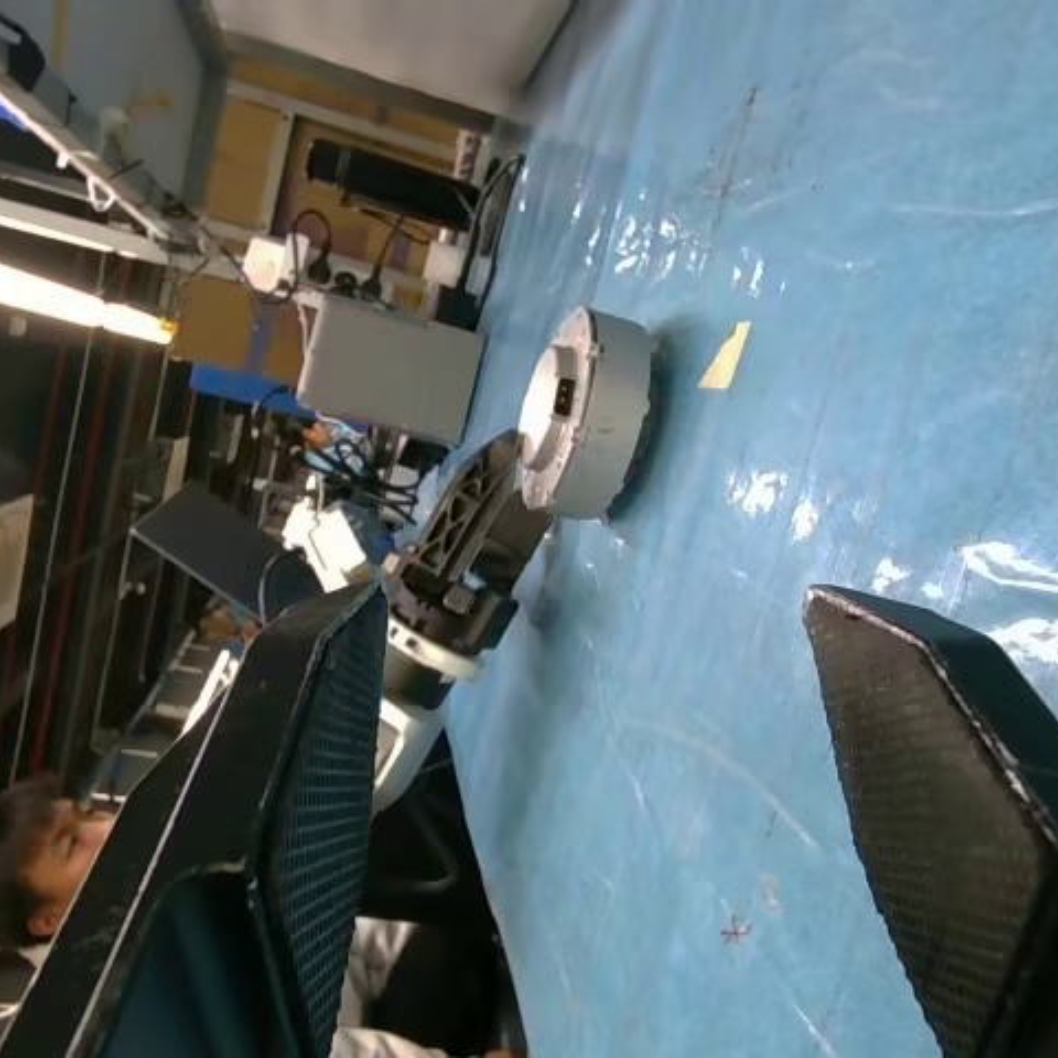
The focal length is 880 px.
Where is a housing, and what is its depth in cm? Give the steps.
Pixel: (587, 411)
Edge pixels: (554, 516), (613, 316)
Span in pixels = sqrt((613 - 554)^2 + (516 - 316)^2) = 209 px
True span: about 8.4 cm
Distance from the camera = focal length * true span / span in pixels = 880 * 8.4 / 209 = 35.4 cm
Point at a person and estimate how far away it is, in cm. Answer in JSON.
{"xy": [27, 862], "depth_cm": 100.2}
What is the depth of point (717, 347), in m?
0.314
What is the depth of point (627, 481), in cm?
37.8
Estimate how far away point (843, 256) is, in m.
0.247
